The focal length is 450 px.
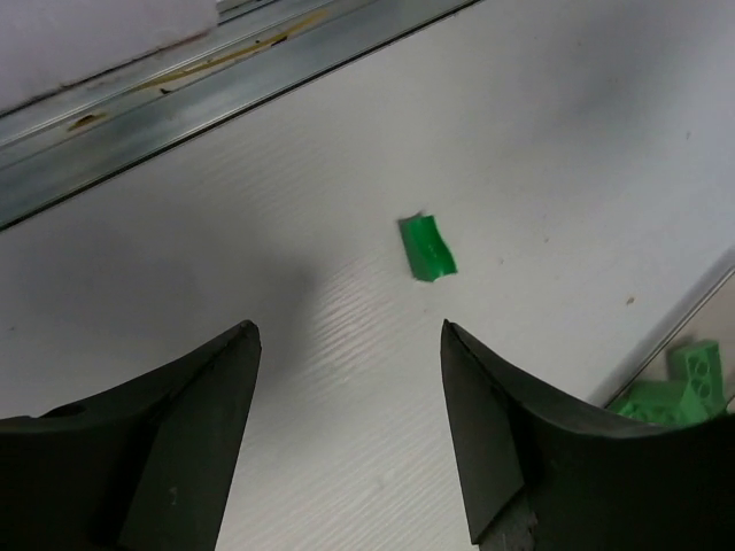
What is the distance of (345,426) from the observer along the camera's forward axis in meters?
0.240

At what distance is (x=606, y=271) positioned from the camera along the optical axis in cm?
28.9

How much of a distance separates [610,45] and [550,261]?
0.141m

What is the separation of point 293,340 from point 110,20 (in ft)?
0.537

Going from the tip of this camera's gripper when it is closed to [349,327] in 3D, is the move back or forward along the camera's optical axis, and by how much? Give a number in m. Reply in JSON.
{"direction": "forward", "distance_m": 0.088}

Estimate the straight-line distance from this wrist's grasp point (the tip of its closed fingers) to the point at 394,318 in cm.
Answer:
9.8

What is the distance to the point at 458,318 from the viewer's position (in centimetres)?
25.7

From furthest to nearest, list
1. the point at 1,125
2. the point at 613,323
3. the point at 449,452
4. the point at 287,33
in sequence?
1. the point at 613,323
2. the point at 449,452
3. the point at 287,33
4. the point at 1,125

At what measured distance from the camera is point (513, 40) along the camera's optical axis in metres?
0.257

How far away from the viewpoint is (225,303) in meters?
0.217

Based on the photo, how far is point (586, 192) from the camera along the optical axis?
280 millimetres

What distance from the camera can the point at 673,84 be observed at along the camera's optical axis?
0.296 metres

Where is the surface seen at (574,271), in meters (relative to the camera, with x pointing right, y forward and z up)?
(0.130, 0.281, 0.007)

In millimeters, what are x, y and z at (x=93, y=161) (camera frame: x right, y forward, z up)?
(-123, 199, 54)

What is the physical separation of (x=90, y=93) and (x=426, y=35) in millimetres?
168

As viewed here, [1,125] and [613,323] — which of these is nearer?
[1,125]

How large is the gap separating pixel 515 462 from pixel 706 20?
36.7 cm

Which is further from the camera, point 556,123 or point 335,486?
point 556,123

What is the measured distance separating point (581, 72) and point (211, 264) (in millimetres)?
245

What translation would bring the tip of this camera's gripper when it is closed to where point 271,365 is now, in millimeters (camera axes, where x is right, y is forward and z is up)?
(-42, 76, -25)

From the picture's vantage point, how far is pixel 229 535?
0.736 feet

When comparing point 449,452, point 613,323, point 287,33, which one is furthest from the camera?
point 613,323

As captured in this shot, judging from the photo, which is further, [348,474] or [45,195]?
[348,474]

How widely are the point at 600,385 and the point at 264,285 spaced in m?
0.226

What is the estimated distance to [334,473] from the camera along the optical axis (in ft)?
0.787

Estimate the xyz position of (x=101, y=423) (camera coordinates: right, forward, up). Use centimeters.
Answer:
(-4.0, 6.7, -2.1)

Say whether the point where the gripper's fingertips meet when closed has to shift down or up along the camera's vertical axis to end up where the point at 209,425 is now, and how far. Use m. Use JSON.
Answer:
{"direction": "down", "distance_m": 0.018}
